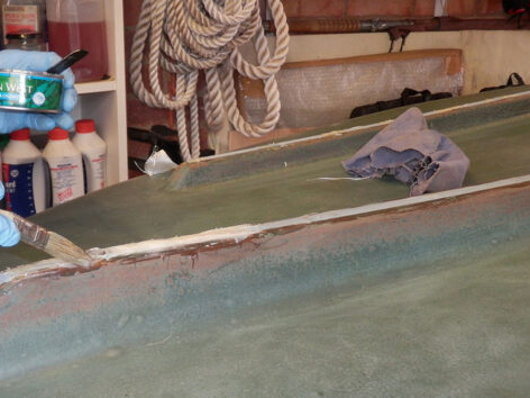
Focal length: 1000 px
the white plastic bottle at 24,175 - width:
6.6 cm.
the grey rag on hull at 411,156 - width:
12.7 cm.
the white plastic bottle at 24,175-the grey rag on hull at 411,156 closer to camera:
The grey rag on hull.
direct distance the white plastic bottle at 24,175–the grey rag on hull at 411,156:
64.2 cm.
